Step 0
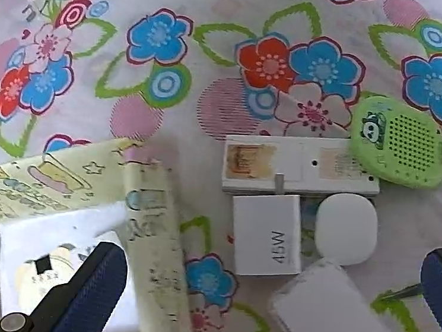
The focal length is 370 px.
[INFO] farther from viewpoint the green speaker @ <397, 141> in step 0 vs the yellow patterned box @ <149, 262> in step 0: green speaker
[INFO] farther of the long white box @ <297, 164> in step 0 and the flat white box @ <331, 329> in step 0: long white box
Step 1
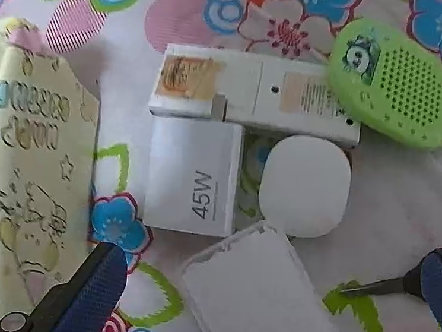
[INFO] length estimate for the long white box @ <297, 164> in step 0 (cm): 11
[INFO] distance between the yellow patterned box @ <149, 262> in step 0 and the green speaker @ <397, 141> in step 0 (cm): 21
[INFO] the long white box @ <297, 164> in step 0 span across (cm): 5
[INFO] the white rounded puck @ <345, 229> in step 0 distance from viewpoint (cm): 26
